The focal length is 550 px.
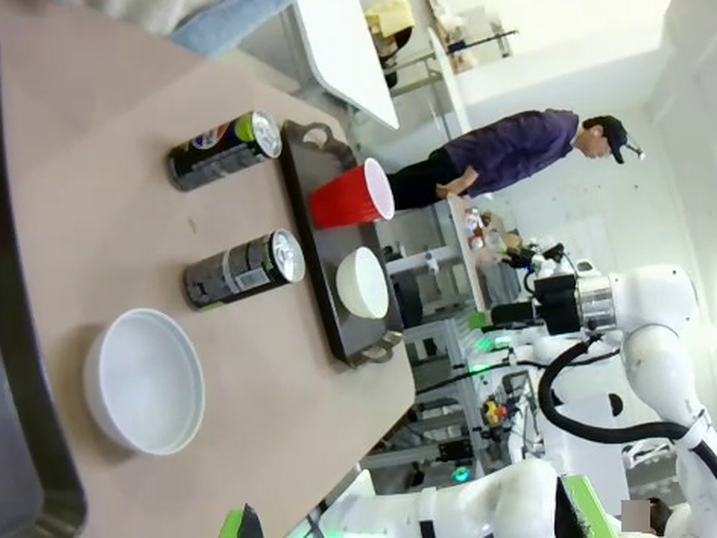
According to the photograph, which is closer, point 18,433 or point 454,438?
point 18,433

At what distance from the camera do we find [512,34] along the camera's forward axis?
407.8cm

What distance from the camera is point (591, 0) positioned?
3.731 meters

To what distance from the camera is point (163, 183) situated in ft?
2.054

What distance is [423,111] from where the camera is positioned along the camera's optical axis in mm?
3771

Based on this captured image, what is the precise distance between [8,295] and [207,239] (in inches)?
14.32

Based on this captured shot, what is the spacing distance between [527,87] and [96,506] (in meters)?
4.624

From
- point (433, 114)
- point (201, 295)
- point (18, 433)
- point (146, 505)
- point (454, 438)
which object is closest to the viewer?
point (18, 433)

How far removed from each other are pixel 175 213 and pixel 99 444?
30.8 centimetres

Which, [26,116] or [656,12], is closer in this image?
[26,116]

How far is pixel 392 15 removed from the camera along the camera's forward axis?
3.192 m

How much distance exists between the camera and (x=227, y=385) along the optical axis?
0.649 meters

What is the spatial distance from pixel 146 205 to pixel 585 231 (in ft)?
16.429

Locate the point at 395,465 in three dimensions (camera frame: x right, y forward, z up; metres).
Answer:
(0.204, 2.930, -1.093)

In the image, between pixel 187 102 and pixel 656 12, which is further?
pixel 656 12

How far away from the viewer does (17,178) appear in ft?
1.309

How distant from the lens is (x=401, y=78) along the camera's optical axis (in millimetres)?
3717

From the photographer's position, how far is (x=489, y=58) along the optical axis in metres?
4.233

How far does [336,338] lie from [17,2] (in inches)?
28.22

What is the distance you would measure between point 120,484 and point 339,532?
595 millimetres

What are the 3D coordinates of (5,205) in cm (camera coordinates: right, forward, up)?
(-25.3, 33.9, 4.8)

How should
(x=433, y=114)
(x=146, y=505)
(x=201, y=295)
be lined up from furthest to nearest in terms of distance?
(x=433, y=114)
(x=201, y=295)
(x=146, y=505)

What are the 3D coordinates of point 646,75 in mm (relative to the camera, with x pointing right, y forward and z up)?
(2576, 4307, 1779)
